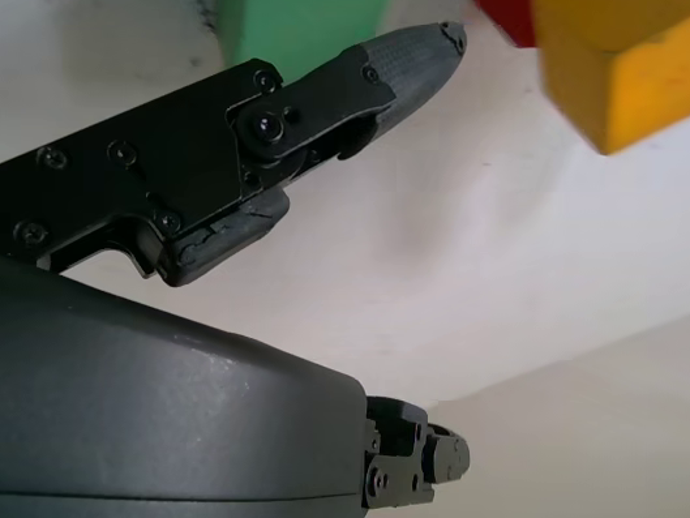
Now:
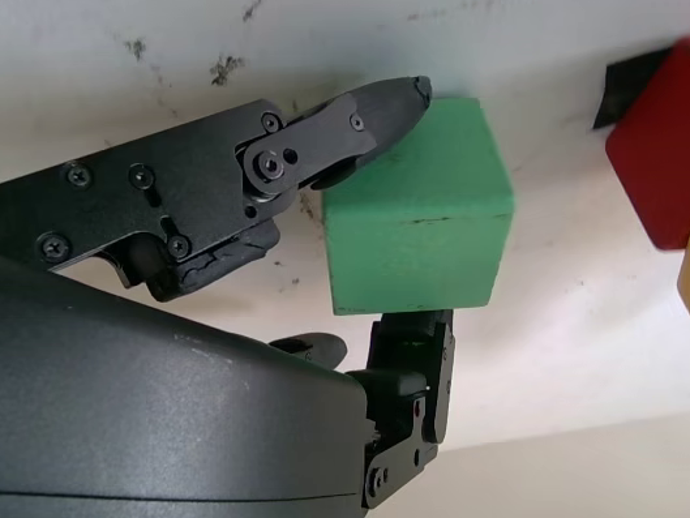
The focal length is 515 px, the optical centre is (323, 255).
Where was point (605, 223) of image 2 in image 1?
[491, 87]
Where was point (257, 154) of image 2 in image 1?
moved
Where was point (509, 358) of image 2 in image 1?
[442, 269]
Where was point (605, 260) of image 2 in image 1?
[500, 133]
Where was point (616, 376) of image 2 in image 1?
[543, 291]
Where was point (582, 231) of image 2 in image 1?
[473, 98]
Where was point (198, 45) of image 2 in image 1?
out of view
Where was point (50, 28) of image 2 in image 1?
out of view
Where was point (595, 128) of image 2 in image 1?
out of view
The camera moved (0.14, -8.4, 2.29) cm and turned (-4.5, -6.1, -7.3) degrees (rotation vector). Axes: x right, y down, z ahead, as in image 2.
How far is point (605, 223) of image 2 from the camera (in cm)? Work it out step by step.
In image 1: (491, 87)
Lens distortion: small
Corrected for the turn = (491, 87) rotated by (4.5, 6.1, 7.3) degrees = (584, 61)
Parallax in y = 61 - 223 = -162 px
Pixels from centre = 61 - 255 = -194 px
Depth = (focal length * move down - pixels from centre * move ahead) / parallax = (515 * (-8.4) - (-194) * 2.29) / (-162) = (-4326 - (-444.26)) / (-162) = -3881.74 / (-162) = 24.0 cm
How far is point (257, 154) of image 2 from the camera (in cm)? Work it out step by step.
In image 1: it moved, so can't triangulate
Depth ≈ 9.6 cm
